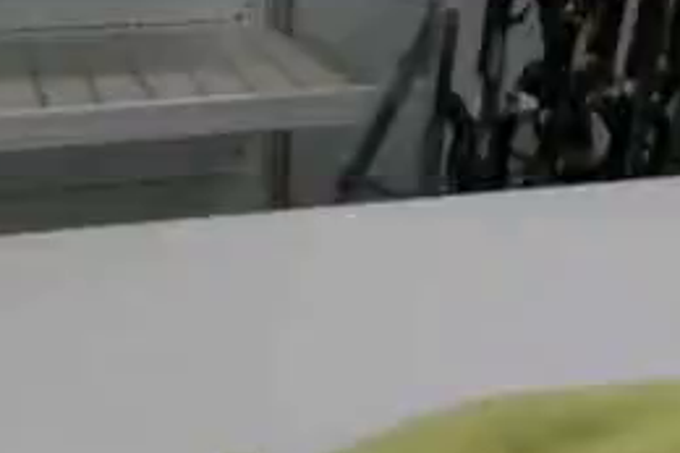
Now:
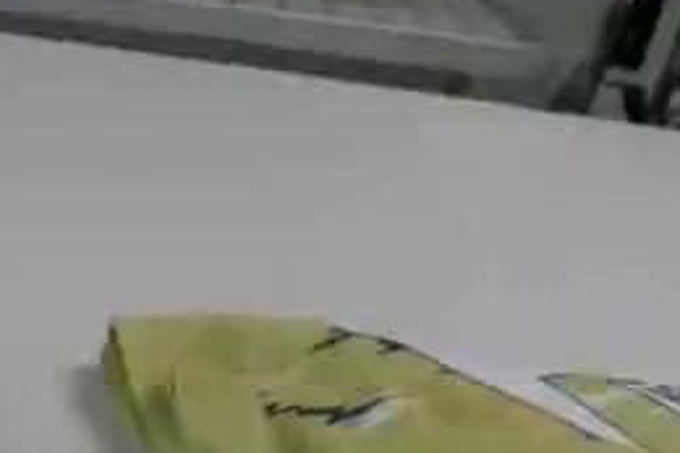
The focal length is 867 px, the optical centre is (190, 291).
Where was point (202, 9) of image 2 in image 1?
[12, 119]
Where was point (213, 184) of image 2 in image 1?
[170, 449]
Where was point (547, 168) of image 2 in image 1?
[514, 285]
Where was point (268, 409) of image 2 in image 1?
out of view
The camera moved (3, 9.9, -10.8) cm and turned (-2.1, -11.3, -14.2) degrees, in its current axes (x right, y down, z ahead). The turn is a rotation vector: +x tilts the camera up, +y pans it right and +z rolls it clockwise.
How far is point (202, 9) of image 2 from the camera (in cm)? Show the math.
Same point in image 1: (12, 119)
Lens distortion: small
Corrected for the turn = (12, 119) rotated by (2.1, 11.3, 14.2) degrees = (234, 72)
Disparity in y = 72 - 9 = 63 px
Pixels from centre = 72 - 291 = -219 px
Depth = (focal length * move down - pixels from centre * move ahead) / disparity = (867 * 9.9 - (-219) * (-10.8)) / 63 = (8583.3 - 2365.2) / 63 = 6218.1 / 63 = 98.7 cm
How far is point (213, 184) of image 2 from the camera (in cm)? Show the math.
Same point in image 1: (170, 449)
Lens distortion: small
Corrected for the turn = (170, 449) rotated by (2.1, 11.3, 14.2) degrees = (306, 430)
Disparity in y = 430 - 184 = 246 px
Pixels from centre = 430 - 291 = 139 px
Depth = (focal length * move down - pixels from centre * move ahead) / disparity = (867 * 9.9 - 139 * (-10.8)) / 246 = (8583.3 - (-1501.2)) / 246 = 10084.5 / 246 = 41.0 cm
